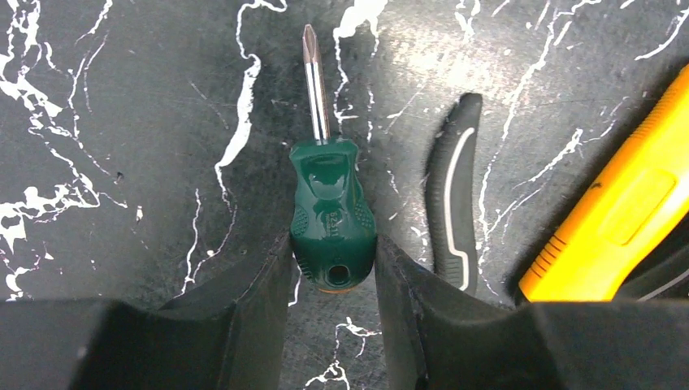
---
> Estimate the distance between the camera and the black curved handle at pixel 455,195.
around 14.4 cm
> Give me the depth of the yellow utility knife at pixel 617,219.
around 13.5 cm
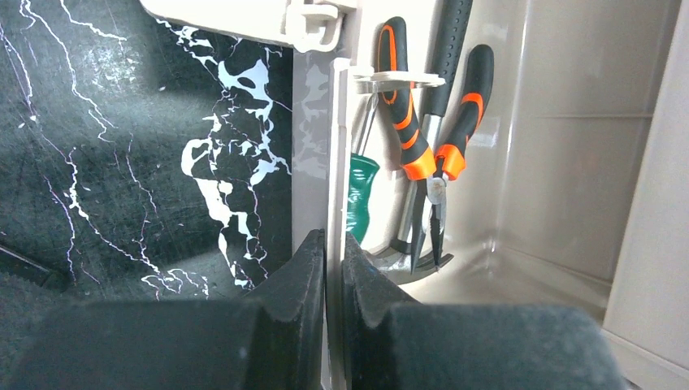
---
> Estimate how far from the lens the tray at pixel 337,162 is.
around 11.1 cm
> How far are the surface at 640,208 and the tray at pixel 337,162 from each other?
around 16.4 cm
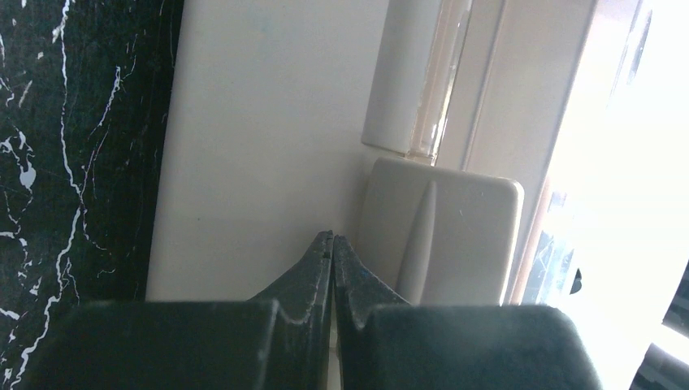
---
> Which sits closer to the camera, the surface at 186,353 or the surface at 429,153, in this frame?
the surface at 186,353
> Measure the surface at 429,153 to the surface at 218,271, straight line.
around 11.0 cm
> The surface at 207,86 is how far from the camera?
around 13.2 cm
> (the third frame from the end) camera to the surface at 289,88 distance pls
around 14.0 cm
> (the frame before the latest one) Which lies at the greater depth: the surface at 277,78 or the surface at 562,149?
the surface at 562,149
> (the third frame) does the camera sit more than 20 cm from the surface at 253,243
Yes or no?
no
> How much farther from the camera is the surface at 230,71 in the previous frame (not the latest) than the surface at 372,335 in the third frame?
15.5 cm
